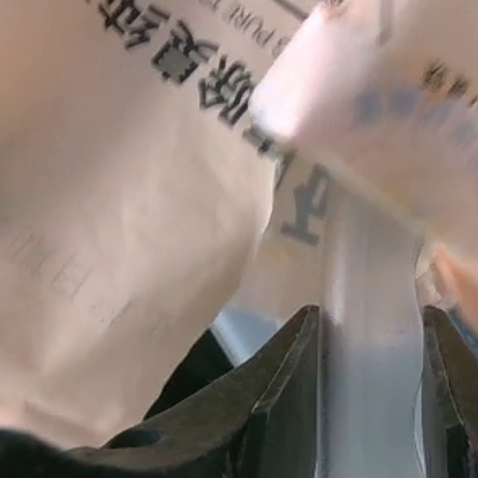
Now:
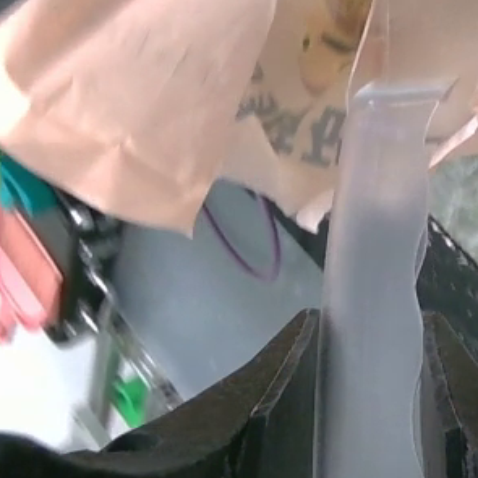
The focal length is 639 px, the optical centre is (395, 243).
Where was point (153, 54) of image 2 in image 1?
moved
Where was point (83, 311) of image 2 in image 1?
hidden
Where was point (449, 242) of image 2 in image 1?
hidden
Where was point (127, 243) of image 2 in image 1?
hidden
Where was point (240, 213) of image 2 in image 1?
hidden
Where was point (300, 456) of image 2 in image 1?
on the gripper
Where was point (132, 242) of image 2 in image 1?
hidden
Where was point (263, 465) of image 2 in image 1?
on the gripper
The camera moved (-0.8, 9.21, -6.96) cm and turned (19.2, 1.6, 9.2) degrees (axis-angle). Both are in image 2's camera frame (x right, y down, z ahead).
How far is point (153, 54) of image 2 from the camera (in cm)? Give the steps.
Match in image 1: it moved, so can't triangulate
Depth by eye ≈ 16.0 cm
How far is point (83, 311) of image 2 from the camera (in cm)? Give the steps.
Match in image 1: hidden, so can't triangulate
Depth by eye ≈ 79.4 cm
